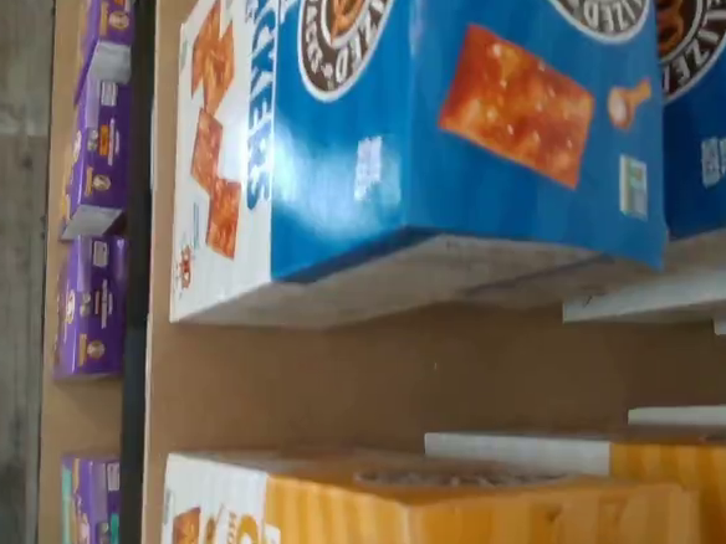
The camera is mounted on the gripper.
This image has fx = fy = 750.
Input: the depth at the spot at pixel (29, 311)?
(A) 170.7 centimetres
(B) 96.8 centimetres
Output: B
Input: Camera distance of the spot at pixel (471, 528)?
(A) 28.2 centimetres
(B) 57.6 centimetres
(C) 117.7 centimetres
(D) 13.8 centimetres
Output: D
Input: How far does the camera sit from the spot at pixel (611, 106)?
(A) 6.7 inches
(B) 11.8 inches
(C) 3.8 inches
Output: A
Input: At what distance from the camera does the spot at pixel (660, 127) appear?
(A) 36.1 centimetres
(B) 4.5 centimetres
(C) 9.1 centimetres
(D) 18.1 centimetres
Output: D
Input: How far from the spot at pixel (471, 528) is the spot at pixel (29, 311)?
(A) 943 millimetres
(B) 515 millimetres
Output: A
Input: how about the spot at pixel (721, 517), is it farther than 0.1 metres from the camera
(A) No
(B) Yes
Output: B
